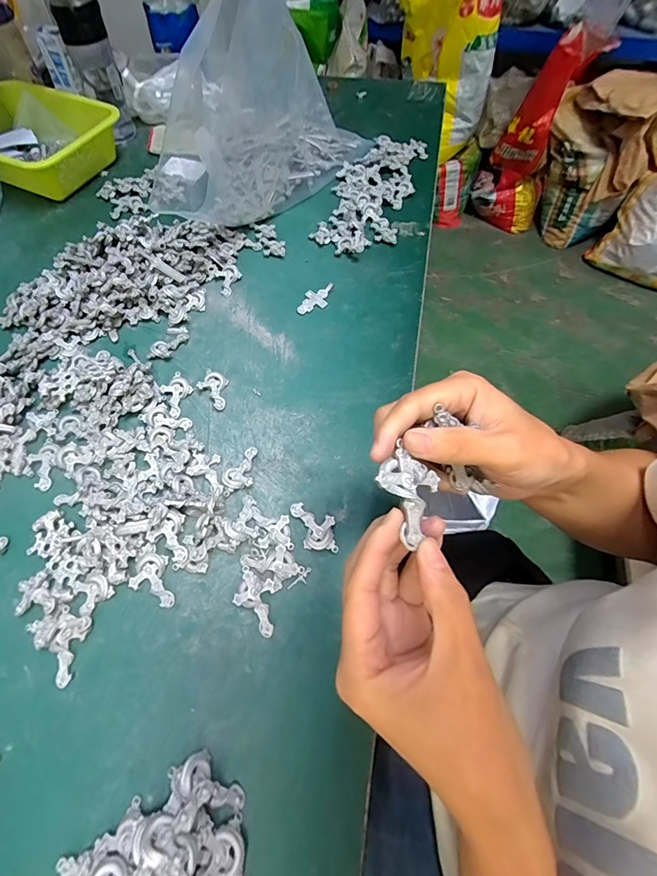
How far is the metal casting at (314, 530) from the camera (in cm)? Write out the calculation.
Edge pixels: (291, 504), (337, 552)
Physical span ≈ 5.7 cm
Span in the image = √((337 - 291)² + (552 - 504)²) = 66 px
Focal length ≈ 390 px
Depth = focal length × physical span / span in the image = 390 × 5.7 / 66 = 33.7 cm
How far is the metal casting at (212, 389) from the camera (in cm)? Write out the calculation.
Edge pixels: (198, 381), (223, 410)
Physical span ≈ 4.0 cm
Span in the image = √((223 - 198)² + (410 - 381)²) = 38 px
Depth = focal length × physical span / span in the image = 390 × 4.0 / 38 = 41.1 cm
